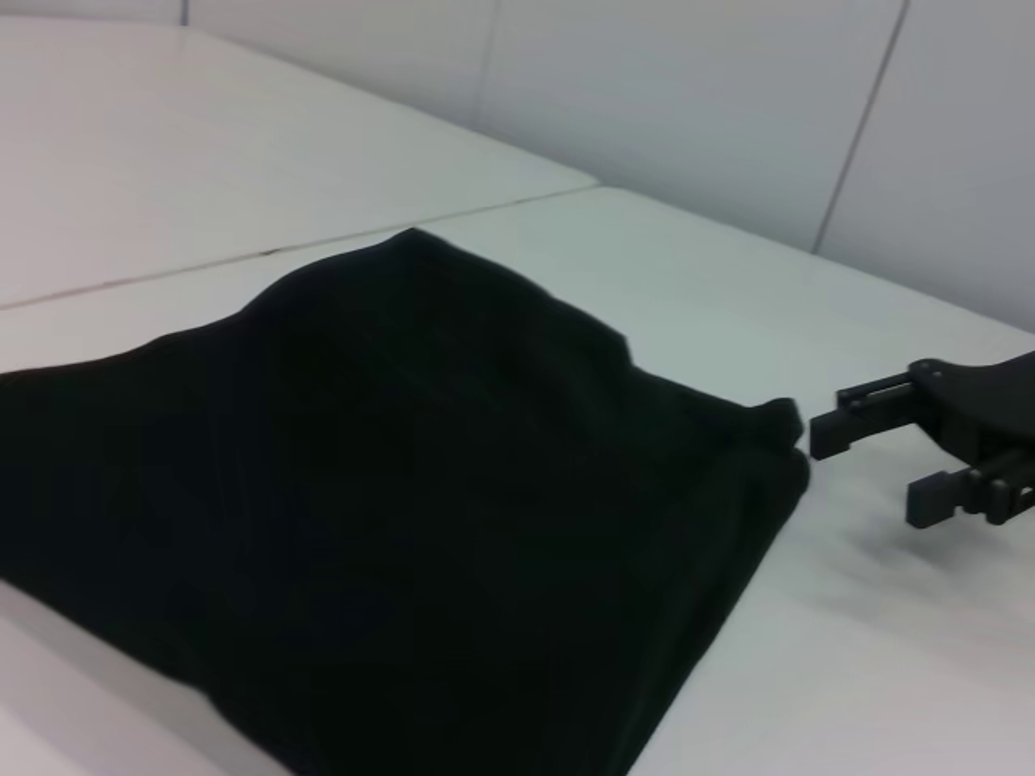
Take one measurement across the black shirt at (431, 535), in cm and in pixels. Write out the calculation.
Physical size ≈ 26.8 cm
Edges: (64, 365), (699, 659)
Size in the image = √((699 - 64)² + (659 - 365)²) = 700 px
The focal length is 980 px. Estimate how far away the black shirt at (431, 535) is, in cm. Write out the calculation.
Distance from the camera = focal length · physical size / size in the image = 980 · 26.8 / 700 = 37.5 cm
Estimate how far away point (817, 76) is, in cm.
83.3
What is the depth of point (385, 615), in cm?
30.3
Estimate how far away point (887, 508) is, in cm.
44.9
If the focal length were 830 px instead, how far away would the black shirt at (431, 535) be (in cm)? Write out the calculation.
Distance from the camera = focal length · physical size / size in the image = 830 · 26.8 / 700 = 31.8 cm
